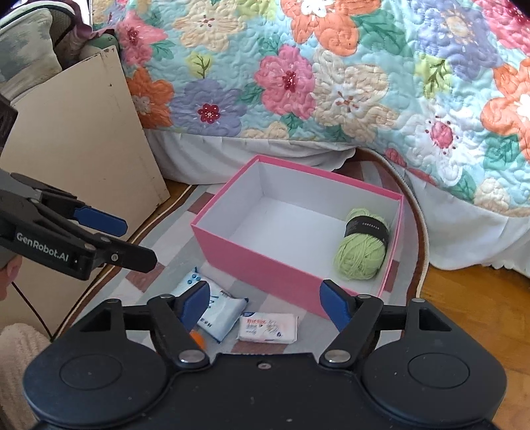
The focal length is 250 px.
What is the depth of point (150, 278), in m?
0.43
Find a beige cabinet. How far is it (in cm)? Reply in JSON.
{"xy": [82, 139], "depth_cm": 32.8}
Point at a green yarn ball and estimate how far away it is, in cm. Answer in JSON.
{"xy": [362, 244], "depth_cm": 35.0}
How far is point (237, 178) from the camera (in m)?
0.43
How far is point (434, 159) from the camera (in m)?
0.30
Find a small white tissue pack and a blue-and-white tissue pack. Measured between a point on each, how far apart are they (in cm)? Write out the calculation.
Small white tissue pack: at (268, 327), depth ≈ 33.5 cm
Blue-and-white tissue pack: at (220, 313), depth ≈ 35.7 cm
Gap across the image ≈ 7.4 cm
Depth gap = 35.7 - 33.5 = 2.2 cm
Total distance = sqrt(gap across the image^2 + depth gap^2) = sqrt(7.4^2 + 2.2^2) = 7.7 cm
